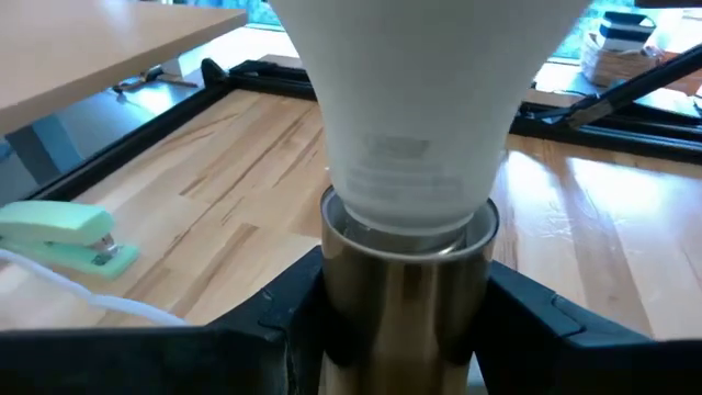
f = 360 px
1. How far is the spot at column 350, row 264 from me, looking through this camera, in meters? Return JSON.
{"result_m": 0.072}
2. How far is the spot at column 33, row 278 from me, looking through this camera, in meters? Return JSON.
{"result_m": 0.310}
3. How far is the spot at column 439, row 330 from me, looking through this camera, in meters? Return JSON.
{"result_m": 0.075}
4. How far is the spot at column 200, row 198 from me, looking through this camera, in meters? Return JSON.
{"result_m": 0.416}
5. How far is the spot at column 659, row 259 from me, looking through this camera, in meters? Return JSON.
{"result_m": 0.352}
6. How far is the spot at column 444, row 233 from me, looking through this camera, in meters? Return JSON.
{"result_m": 0.069}
